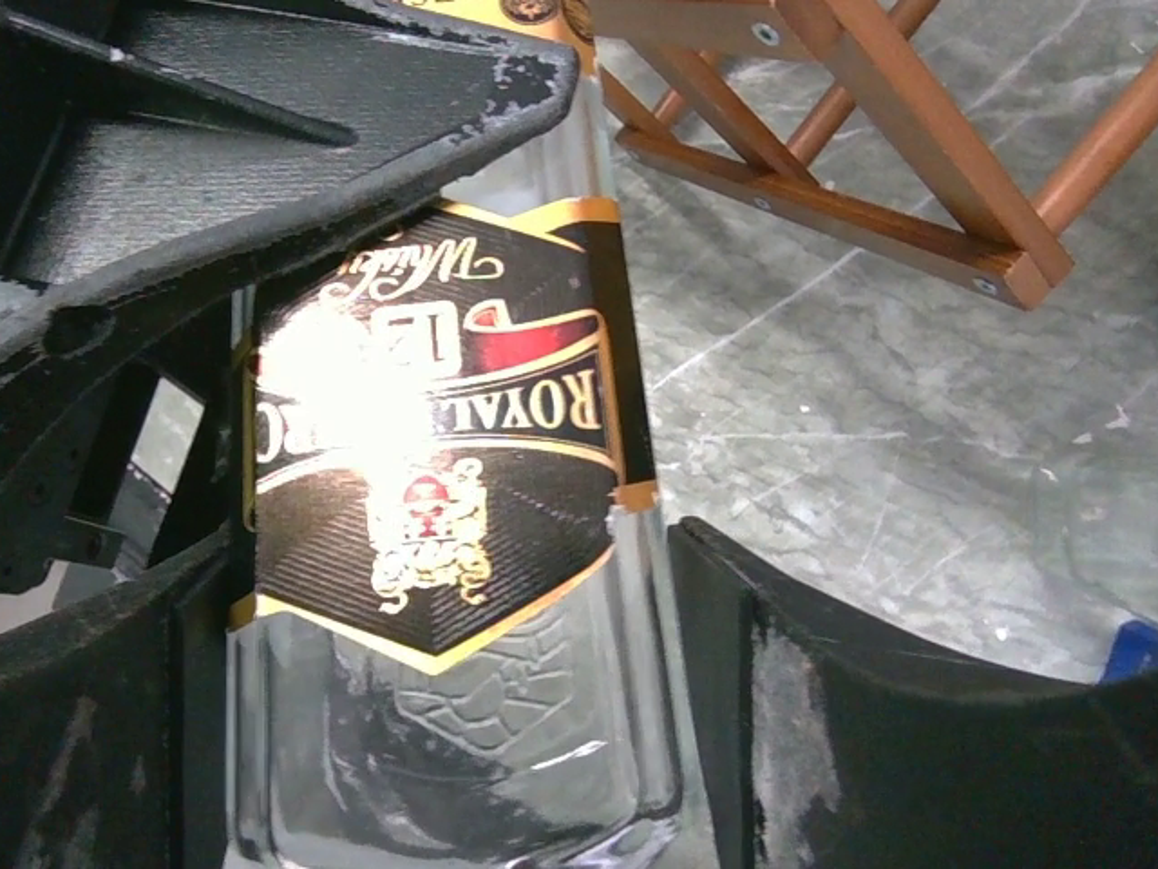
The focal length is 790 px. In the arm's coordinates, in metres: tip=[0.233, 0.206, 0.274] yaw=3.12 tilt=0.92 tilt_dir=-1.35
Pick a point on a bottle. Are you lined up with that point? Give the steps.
Bottle: at (464, 728)
Spot straight below the gripper: (477, 529)
Gap right in the picture ≈ 0.014 m
Gap up in the picture ≈ -0.022 m
Picture right, in the arm's axes = (cos(yaw), sin(yaw)) = (cos(3.12), sin(3.12)) = (-1.000, 0.022)
Picture up, in the arm's axes = (-sin(yaw), cos(yaw)) = (-0.022, -1.000)
Move = gap right × picture right + gap up × picture up = 0.014 × (-1.000, 0.022) + (-0.022) × (-0.022, -1.000) = (-0.014, 0.022) m
Goal = tip + move = (0.233, 0.206) + (-0.014, 0.022) = (0.219, 0.228) m
Distance to move = √((-0.014)² + 0.022²) = 0.026 m
Lined up (within 0.02 m)? 0.026 ≥ 0.02, so no
